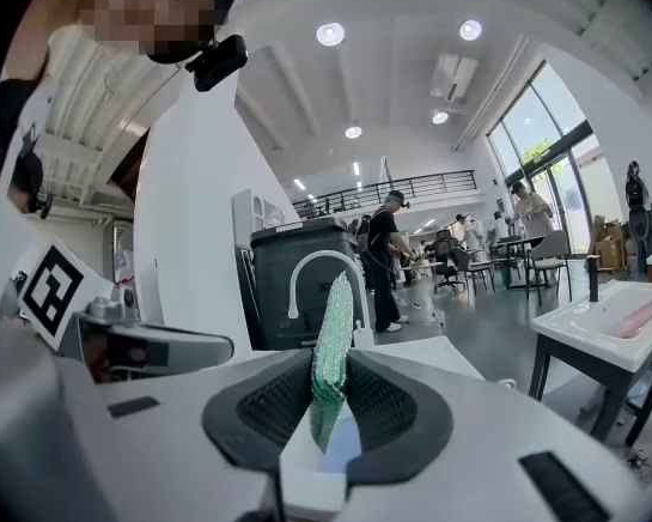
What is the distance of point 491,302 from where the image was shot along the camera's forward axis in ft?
6.14

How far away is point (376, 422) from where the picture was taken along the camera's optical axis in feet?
0.23

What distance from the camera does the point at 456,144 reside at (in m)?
4.56

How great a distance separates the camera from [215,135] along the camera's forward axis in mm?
656

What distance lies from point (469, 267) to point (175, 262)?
3322mm

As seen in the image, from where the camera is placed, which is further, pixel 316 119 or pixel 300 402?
pixel 316 119

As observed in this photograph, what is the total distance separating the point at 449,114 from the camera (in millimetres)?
3820

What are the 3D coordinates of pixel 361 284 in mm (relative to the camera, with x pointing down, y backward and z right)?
(63, -480, 97)

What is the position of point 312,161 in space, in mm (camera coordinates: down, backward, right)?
(-3283, -5507, -444)

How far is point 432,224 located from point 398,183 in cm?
174.0

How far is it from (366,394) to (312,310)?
0.79 metres

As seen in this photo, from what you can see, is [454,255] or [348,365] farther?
[454,255]

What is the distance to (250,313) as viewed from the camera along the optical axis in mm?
1005

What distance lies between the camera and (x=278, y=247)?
0.89 meters

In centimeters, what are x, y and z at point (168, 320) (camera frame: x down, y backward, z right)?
(20.6, -50.4, -55.8)

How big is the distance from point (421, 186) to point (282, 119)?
4746 mm

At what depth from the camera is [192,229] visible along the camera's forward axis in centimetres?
52.5

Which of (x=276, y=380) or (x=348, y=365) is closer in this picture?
(x=276, y=380)

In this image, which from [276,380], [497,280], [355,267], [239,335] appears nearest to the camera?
[276,380]

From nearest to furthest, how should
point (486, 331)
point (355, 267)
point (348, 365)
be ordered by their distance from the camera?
point (348, 365) → point (355, 267) → point (486, 331)

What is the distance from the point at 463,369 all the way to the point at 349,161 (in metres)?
6.19

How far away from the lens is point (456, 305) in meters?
2.16

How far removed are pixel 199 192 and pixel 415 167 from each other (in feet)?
20.81
